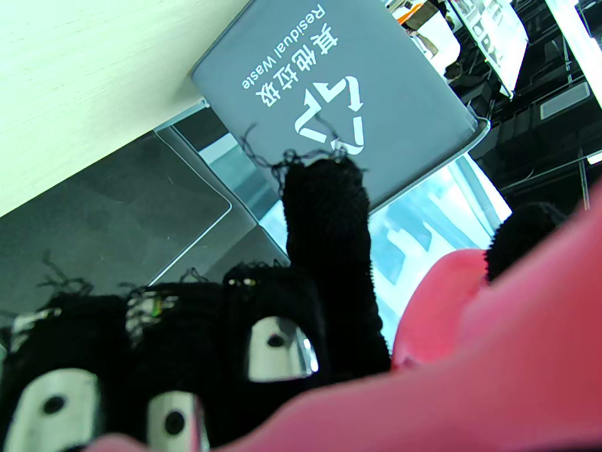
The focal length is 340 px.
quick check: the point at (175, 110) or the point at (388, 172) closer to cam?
point at (388, 172)

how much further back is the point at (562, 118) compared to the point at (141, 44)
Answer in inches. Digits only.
127.2

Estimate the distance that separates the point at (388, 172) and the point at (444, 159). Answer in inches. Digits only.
2.1

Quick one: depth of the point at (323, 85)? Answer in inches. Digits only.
13.8

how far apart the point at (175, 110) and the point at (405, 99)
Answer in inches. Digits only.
11.3

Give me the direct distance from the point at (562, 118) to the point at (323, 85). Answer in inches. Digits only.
163.5

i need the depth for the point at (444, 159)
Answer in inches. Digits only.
13.6

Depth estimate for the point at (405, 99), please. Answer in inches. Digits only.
13.4

